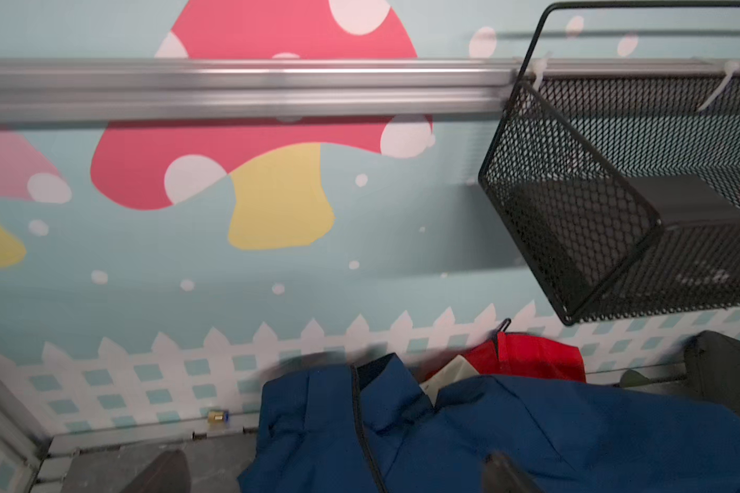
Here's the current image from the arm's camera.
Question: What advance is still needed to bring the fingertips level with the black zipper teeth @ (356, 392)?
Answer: Approx. 22.7 cm

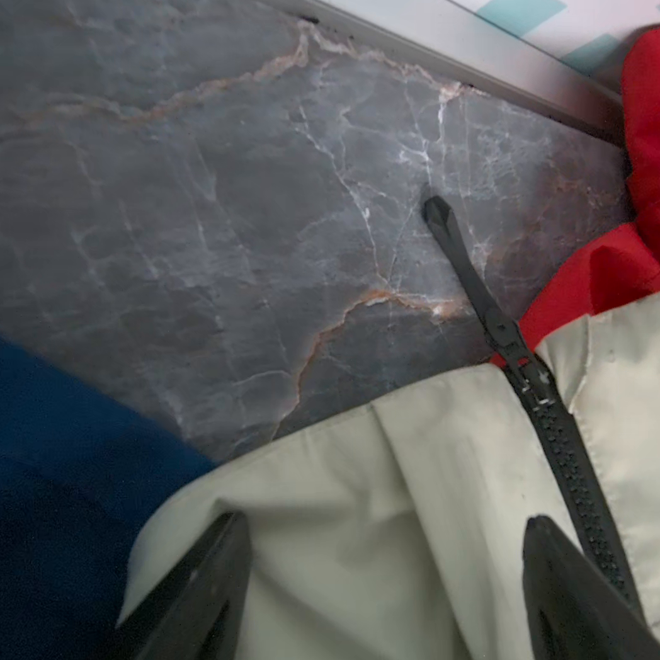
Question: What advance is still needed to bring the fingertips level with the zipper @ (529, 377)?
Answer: Approx. 4.3 cm

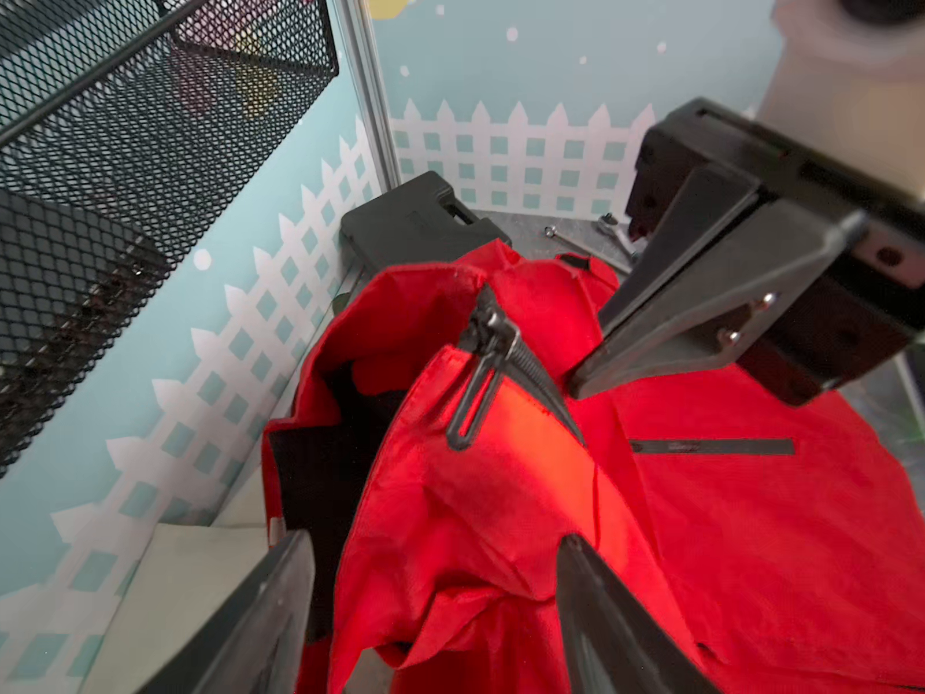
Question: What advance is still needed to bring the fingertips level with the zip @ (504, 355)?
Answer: Approx. 2.9 cm

